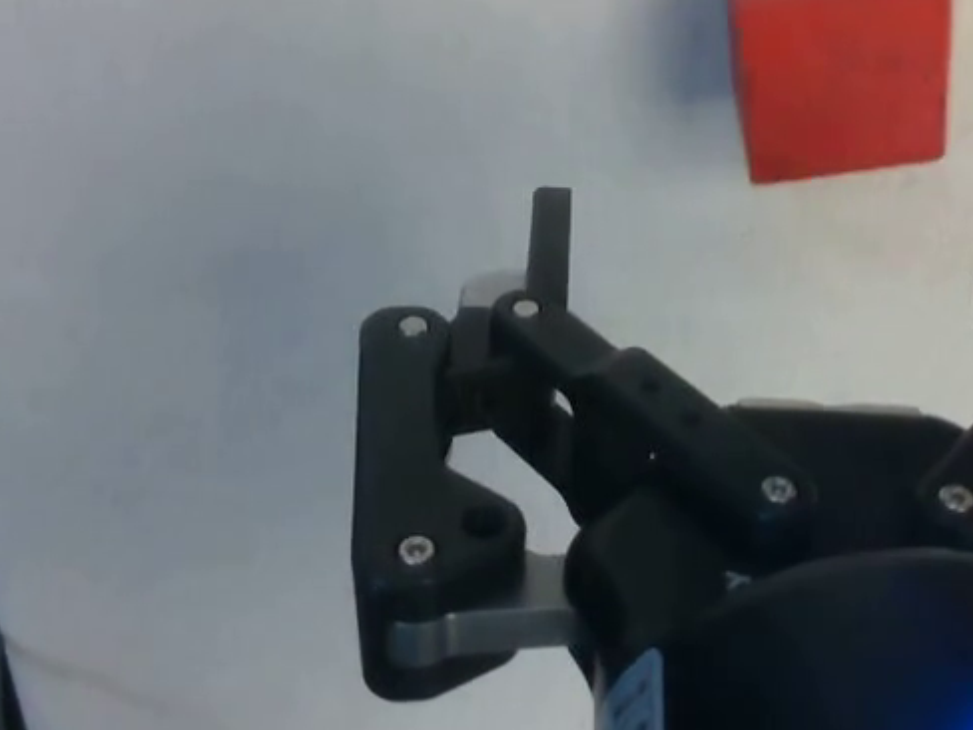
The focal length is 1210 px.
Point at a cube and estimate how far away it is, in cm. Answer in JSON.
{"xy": [834, 38], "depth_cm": 28.5}
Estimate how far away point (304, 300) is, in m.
0.40
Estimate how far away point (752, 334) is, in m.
0.41
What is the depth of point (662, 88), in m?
0.35
